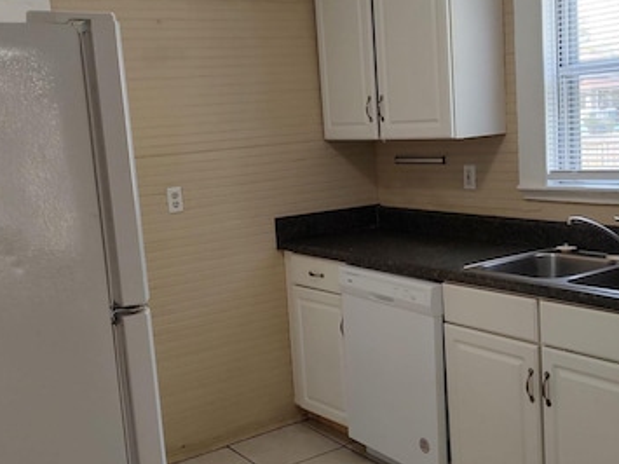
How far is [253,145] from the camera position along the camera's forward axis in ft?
12.4

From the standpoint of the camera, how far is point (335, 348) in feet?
11.9

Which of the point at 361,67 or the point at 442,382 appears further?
the point at 361,67

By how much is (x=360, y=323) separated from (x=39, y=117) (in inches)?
90.6

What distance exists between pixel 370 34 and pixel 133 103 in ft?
3.51

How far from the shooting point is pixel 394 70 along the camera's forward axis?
3.46 metres

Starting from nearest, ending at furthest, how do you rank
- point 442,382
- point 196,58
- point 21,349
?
1. point 21,349
2. point 442,382
3. point 196,58

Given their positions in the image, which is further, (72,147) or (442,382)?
(442,382)

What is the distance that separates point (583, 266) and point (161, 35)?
6.50ft

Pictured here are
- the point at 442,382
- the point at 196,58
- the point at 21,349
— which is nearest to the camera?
the point at 21,349

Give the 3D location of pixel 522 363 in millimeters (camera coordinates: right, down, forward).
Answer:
(704, 436, 2641)

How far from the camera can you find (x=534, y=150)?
326cm

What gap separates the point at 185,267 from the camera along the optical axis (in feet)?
11.9

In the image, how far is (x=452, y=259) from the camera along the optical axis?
121 inches

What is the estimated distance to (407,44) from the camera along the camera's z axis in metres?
3.37

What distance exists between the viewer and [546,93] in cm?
319

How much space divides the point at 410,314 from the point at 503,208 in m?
0.74

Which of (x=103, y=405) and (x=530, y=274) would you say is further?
(x=530, y=274)

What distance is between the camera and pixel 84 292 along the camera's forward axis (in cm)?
124

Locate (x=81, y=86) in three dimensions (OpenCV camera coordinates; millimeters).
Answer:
(-338, -216, 1214)

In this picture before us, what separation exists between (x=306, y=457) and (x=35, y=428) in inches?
98.5

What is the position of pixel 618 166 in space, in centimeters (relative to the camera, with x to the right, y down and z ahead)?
(117, -25, 301)

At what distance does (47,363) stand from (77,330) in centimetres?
6
